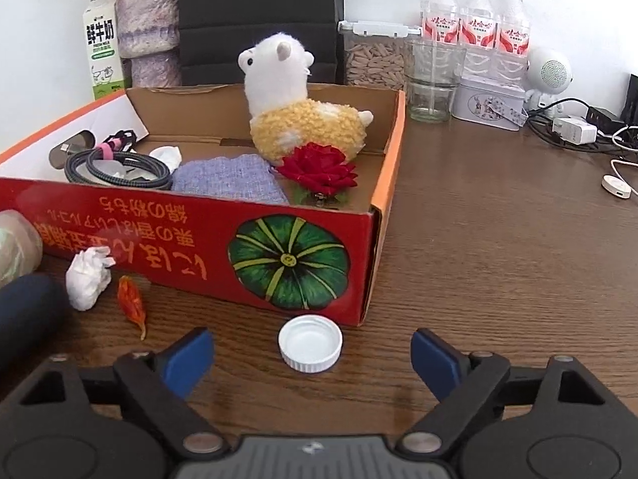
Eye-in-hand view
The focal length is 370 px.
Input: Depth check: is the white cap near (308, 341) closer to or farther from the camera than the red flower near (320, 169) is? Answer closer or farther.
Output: closer
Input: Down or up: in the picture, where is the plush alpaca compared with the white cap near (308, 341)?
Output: up
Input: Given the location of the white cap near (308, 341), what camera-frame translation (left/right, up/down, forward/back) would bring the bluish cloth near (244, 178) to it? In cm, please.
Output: right by 6 cm, down by 10 cm, back by 13 cm
